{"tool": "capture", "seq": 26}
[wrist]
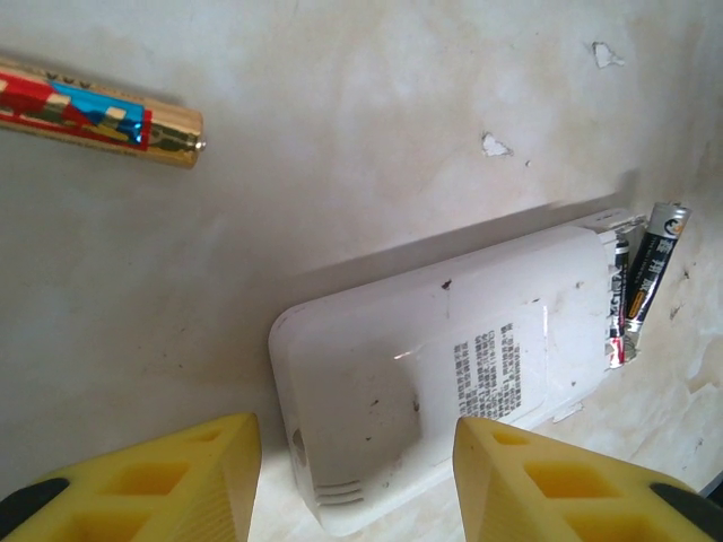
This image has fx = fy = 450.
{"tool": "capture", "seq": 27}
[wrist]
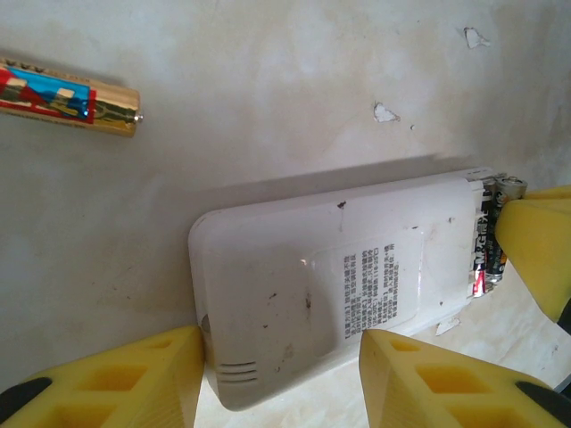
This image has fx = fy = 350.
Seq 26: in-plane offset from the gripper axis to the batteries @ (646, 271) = Right by 3 inches; up by 1 inch
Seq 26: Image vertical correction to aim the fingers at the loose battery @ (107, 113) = Up
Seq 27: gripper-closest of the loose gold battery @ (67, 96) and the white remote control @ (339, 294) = The white remote control
